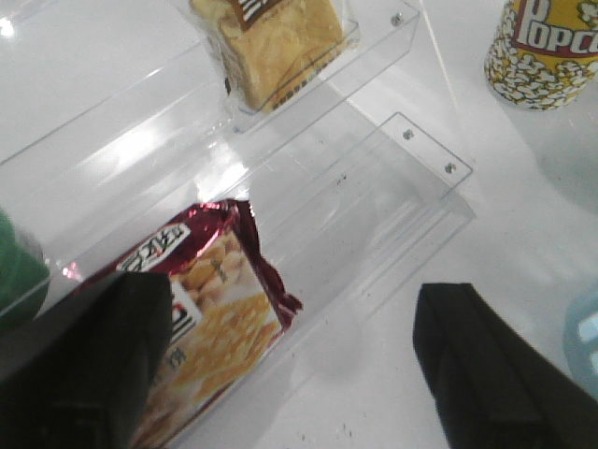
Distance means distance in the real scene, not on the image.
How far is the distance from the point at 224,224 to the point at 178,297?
0.137ft

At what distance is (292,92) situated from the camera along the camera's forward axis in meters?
0.277

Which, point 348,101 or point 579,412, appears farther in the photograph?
point 348,101

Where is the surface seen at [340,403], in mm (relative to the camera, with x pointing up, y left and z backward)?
(-132, -27, -306)

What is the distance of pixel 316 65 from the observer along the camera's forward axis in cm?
28.0

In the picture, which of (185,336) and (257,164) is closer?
(185,336)

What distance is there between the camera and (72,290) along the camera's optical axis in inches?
8.77

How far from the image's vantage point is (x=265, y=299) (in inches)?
10.85

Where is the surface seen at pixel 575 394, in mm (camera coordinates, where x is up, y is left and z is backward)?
(-30, -44, -74)

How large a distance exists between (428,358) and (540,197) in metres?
0.327

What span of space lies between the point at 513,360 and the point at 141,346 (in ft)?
0.219

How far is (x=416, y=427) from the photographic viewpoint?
0.298m

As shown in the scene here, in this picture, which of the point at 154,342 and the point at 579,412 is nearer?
the point at 579,412

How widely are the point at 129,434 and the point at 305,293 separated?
0.264 m

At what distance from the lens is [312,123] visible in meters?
0.420

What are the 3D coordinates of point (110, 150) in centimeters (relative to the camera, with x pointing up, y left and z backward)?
(4.8, 16.9, -41.1)

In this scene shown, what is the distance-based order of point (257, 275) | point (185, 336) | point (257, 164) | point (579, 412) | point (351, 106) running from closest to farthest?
point (579, 412) → point (185, 336) → point (257, 275) → point (257, 164) → point (351, 106)

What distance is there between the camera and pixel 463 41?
462 millimetres

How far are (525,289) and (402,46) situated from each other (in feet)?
0.852

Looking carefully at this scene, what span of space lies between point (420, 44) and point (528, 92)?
116 millimetres

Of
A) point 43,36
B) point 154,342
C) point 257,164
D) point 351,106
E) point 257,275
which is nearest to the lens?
point 154,342

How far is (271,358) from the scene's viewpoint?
32.1cm

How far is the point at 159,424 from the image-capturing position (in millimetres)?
260
